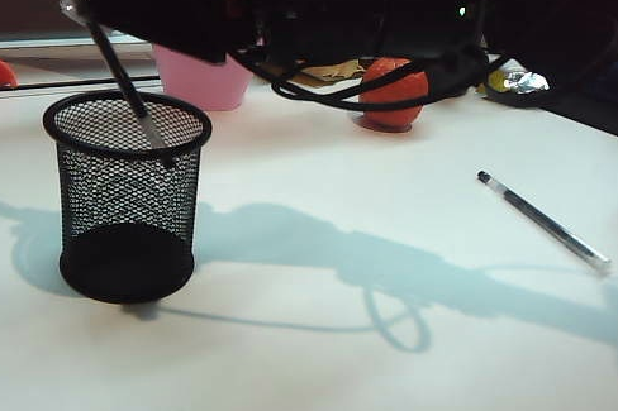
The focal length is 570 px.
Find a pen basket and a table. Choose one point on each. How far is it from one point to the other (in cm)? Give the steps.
Pen basket: pixel (127, 213), depth: about 31.1 cm
Table: pixel (333, 401), depth: about 29.2 cm
Difference in the image plane: about 14.5 cm
Depth difference = 31.1 - 29.2 = 1.9 cm
Total distance = sqrt(difference in the image plane^2 + depth difference^2) = sqrt(14.5^2 + 1.9^2) = 14.6 cm
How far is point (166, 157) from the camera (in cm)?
29.3
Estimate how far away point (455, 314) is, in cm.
36.4
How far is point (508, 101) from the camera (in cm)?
74.2
